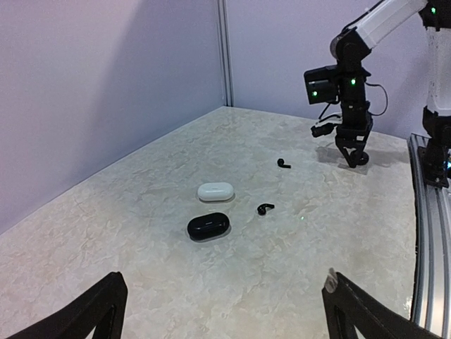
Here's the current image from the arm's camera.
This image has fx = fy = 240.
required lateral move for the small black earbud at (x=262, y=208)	right
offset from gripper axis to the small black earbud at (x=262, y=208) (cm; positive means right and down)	[7, 15]
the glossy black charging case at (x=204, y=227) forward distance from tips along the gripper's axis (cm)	22
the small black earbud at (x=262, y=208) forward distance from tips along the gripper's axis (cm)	27
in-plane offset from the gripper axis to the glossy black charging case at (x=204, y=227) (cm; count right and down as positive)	[-3, 15]
